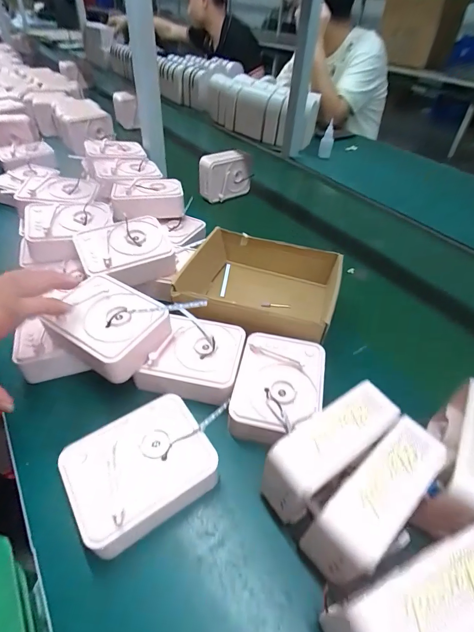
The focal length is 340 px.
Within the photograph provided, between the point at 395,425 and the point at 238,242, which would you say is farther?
the point at 238,242

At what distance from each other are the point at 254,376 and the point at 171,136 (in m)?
1.045

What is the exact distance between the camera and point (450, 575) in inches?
8.41

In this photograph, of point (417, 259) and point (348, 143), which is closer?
point (417, 259)

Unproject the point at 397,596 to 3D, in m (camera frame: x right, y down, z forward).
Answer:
(0.098, 0.172, 0.209)

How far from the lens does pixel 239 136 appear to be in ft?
3.889

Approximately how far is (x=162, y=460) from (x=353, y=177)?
109.2cm

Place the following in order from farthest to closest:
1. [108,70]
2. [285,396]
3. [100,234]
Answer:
[108,70]
[100,234]
[285,396]

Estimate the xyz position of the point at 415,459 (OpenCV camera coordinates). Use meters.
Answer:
(0.138, 0.111, 0.263)

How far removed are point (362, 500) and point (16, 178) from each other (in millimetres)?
873

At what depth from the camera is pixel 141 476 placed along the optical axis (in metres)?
0.310

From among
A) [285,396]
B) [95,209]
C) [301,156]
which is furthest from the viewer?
[301,156]

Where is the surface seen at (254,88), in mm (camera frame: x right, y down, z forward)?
(60, -780, 1162)

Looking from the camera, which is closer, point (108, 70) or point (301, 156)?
point (301, 156)

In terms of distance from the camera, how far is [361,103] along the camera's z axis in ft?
4.208

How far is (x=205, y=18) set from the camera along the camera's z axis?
1.727 metres

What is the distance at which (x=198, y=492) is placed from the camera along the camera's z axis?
1.075ft

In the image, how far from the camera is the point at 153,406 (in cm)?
35.4

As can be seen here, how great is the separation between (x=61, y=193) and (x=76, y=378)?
0.358m

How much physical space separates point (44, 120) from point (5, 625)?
1195mm

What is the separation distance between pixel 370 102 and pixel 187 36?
1.292 m

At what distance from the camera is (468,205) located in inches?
40.49

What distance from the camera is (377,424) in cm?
28.8
